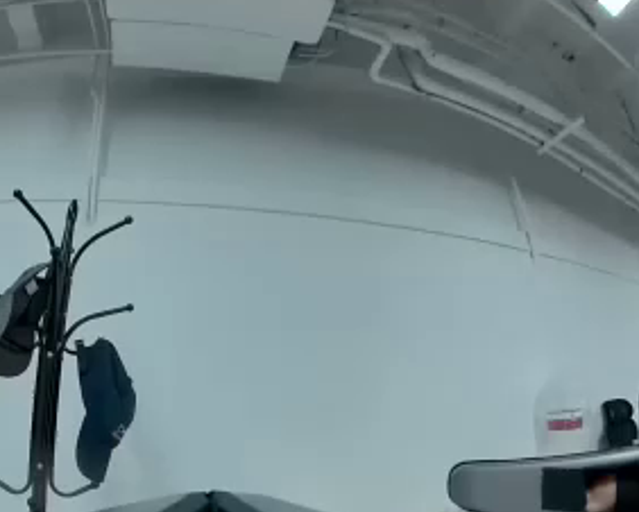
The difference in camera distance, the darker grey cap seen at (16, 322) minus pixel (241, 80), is -1.5 meters.
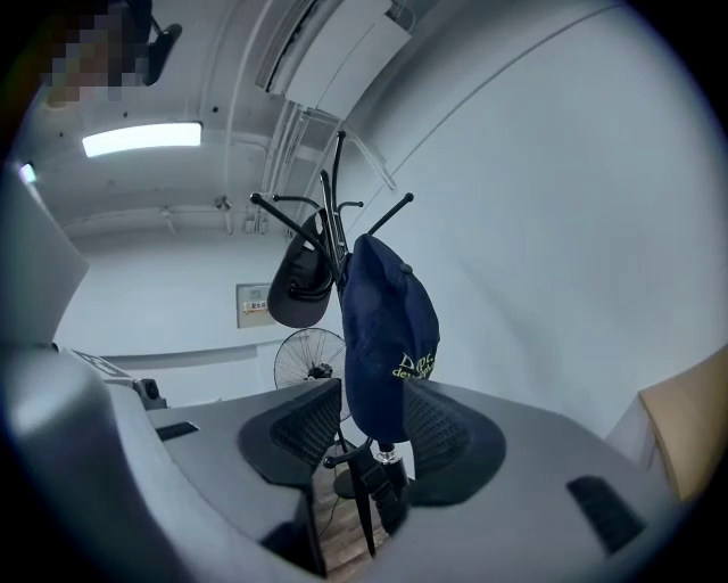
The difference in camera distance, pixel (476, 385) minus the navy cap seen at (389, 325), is 0.5 meters.
